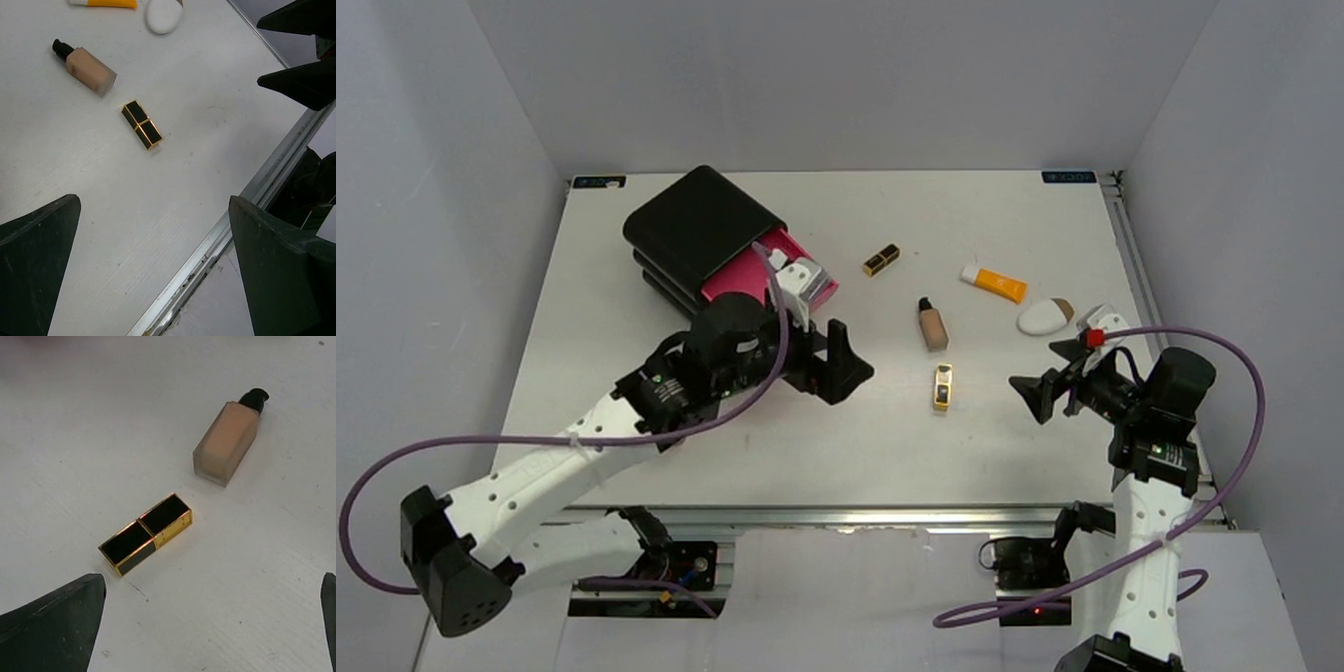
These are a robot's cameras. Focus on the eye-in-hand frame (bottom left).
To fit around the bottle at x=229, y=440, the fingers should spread 3.9 centimetres.
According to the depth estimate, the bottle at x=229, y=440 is 34.4 centimetres from the camera.
